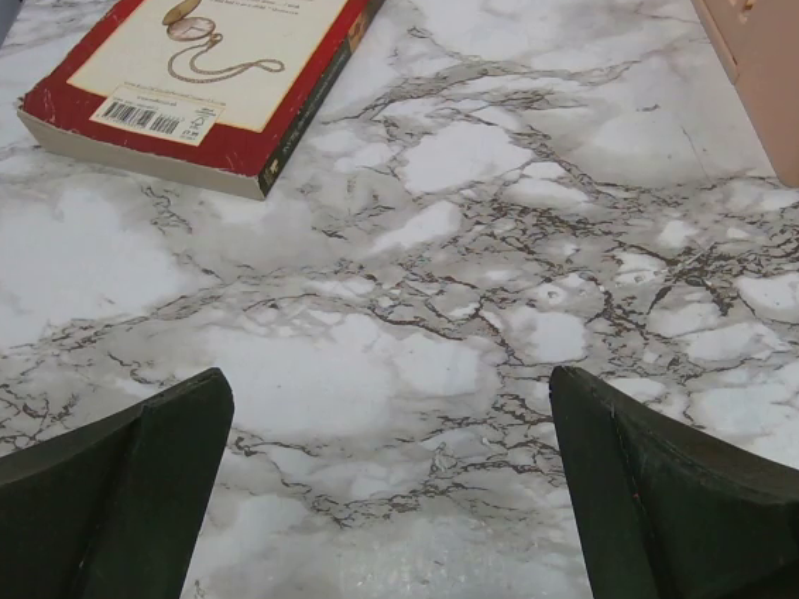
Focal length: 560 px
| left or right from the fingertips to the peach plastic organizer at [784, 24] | right |
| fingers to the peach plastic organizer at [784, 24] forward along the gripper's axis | 14.4 centimetres |
